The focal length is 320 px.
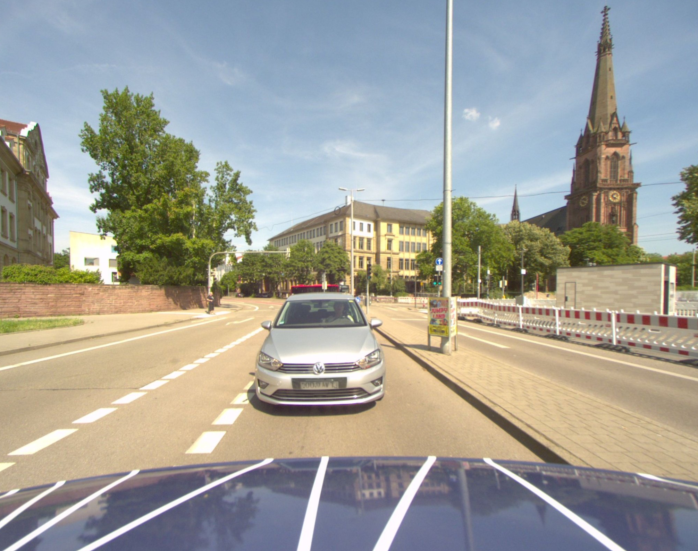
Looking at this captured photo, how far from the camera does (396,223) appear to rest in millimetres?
79307

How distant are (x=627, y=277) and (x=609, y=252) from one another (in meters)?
76.2

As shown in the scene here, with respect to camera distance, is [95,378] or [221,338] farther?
[221,338]

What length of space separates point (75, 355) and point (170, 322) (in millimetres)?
9870

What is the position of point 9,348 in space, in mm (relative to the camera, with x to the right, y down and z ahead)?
(-10602, 2251, 8893)

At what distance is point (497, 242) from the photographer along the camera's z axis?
59802 mm

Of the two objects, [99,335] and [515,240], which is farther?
[515,240]

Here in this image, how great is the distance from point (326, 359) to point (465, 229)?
62.0 meters

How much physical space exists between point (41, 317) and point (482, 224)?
199ft

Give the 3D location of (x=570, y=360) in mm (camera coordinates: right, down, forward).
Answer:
(5466, 2130, 8169)

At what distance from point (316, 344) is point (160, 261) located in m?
28.6

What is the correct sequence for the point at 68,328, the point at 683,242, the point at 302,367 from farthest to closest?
the point at 683,242, the point at 68,328, the point at 302,367

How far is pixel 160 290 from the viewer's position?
86.2ft

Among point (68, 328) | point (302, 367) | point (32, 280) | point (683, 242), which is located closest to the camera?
point (302, 367)

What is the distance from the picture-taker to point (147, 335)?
42.0 feet

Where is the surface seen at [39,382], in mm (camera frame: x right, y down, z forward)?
(-6249, 2158, 5759)

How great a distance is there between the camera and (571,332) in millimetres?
13715

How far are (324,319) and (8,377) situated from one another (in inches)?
277

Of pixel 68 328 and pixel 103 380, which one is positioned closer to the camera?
pixel 103 380

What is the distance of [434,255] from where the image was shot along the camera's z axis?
212ft

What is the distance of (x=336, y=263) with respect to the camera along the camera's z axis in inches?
2490

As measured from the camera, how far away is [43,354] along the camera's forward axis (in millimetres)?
8733

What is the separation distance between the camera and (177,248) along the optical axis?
2676 cm
